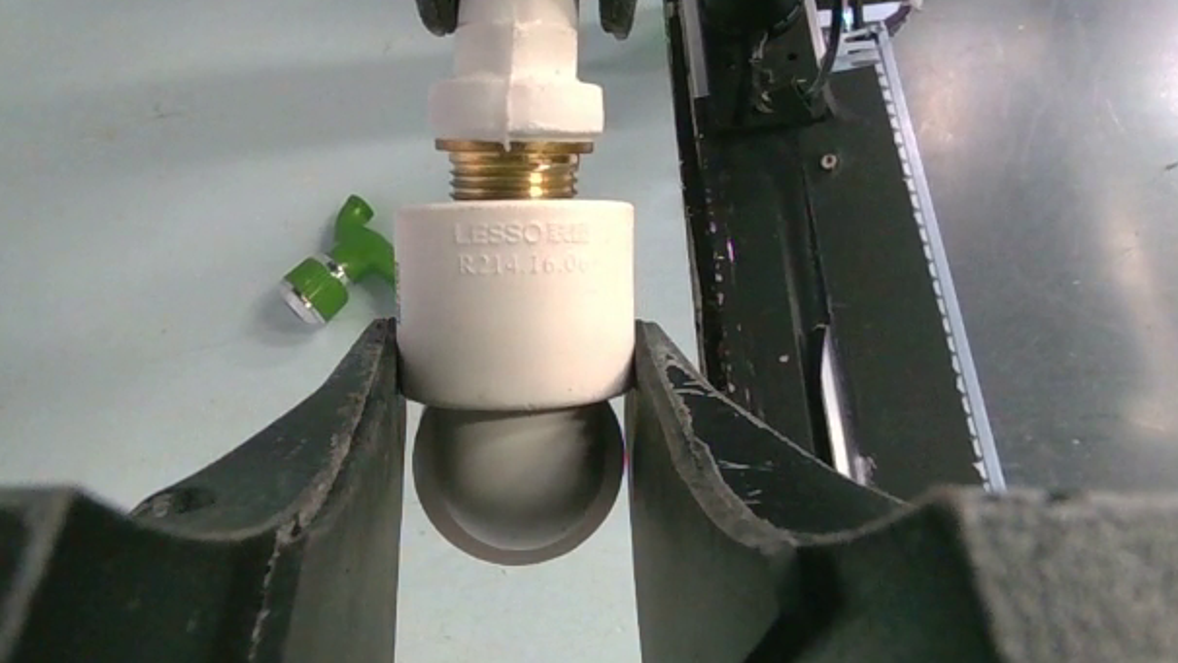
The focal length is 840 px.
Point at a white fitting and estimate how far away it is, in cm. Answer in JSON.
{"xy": [516, 265], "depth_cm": 11.5}
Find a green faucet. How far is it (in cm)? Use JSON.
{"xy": [321, 279], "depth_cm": 51.2}
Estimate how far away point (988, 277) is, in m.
0.463
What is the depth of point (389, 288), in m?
0.536
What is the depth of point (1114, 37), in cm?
51.8
